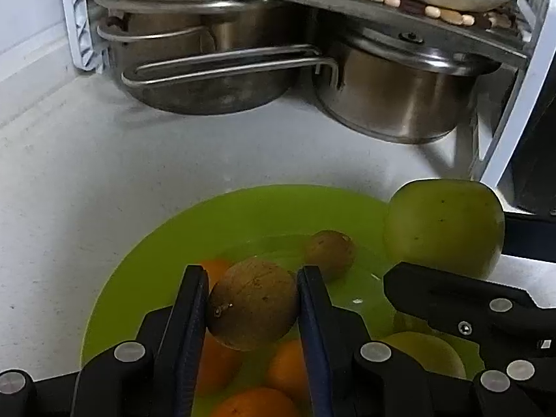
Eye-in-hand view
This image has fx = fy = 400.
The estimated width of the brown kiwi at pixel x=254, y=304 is 1.0 in.
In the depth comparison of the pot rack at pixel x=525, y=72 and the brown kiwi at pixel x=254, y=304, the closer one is the brown kiwi.
